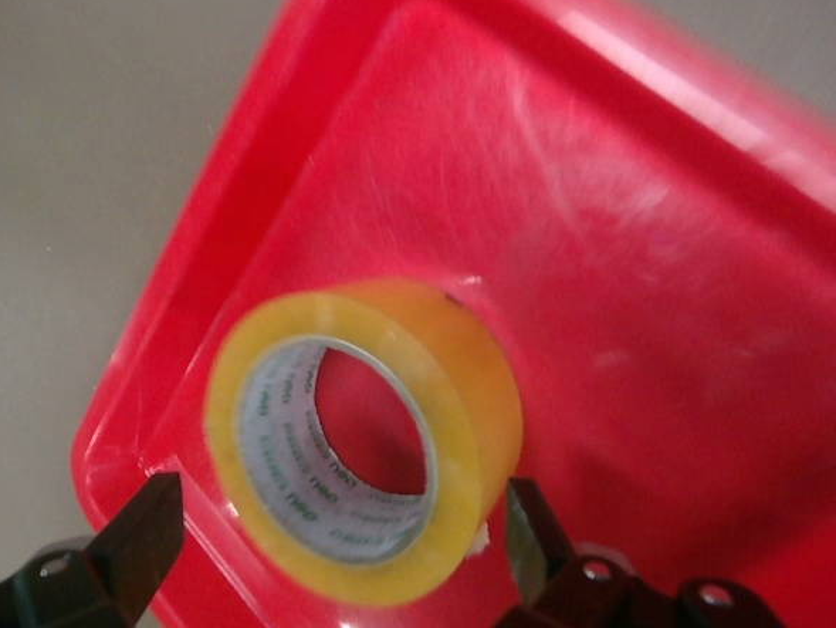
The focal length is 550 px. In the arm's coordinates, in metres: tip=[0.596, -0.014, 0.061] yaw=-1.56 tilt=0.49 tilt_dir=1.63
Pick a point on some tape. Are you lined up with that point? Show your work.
Tape: at (361, 543)
Going straight down, the gripper lands at: (432, 417)
Error right in the picture ≈ -0.011 m
Error up in the picture ≈ -0.037 m
Picture right, in the arm's axes = (cos(yaw), sin(yaw)) = (cos(-1.56), sin(-1.56)) = (0.011, -1.000)
Picture up, in the arm's axes = (-sin(yaw), cos(yaw)) = (1.000, 0.011)
Move = error right × picture right + error up × picture up = -0.011 × (0.011, -1.000) + (-0.037) × (1.000, 0.011) = (-0.037, 0.011) m
Target = tip + move = (0.596, -0.014) + (-0.037, 0.011) = (0.559, -0.003) m
Length of the move = √((-0.037)² + 0.011²) = 0.039 m
Lined up (within 0.02 m)? 0.039 ≥ 0.02, so no
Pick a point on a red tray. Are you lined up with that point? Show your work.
Red tray: at (459, 120)
Going straight down, the gripper lands at: (432, 417)
Error right in the picture ≈ 0.011 m
Error up in the picture ≈ 0.114 m
Picture right, in the arm's axes = (cos(yaw), sin(yaw)) = (cos(-1.56), sin(-1.56)) = (0.011, -1.000)
Picture up, in the arm's axes = (-sin(yaw), cos(yaw)) = (1.000, 0.011)
Move = error right × picture right + error up × picture up = 0.011 × (0.011, -1.000) + 0.114 × (1.000, 0.011) = (0.114, -0.010) m
Target = tip + move = (0.596, -0.014) + (0.114, -0.010) = (0.710, -0.024) m
Length of the move = √(0.114² + (-0.010)²) = 0.114 m
Lined up (within 0.02 m)? 0.114 ≥ 0.02, so no
